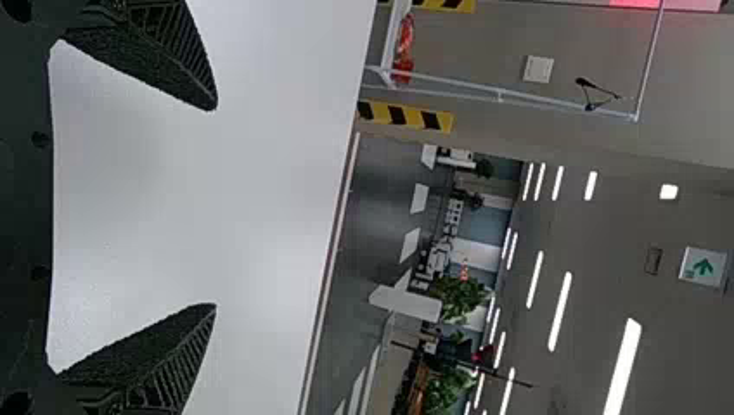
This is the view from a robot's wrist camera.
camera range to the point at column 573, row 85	1.80 m
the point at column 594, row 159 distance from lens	2.02 m
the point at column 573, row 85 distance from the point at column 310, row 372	2.87 m
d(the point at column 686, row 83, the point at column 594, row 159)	0.50 m
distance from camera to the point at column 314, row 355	3.16 m
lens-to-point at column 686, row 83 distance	1.67 m
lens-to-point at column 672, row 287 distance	3.01 m
